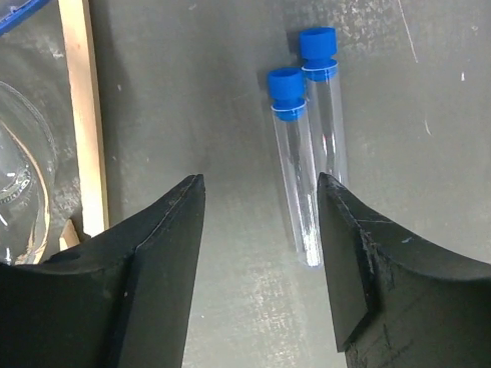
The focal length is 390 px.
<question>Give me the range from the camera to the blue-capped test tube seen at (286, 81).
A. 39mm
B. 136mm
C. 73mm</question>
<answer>B.</answer>
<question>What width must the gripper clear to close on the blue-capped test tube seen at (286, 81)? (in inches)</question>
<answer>0.5in</answer>
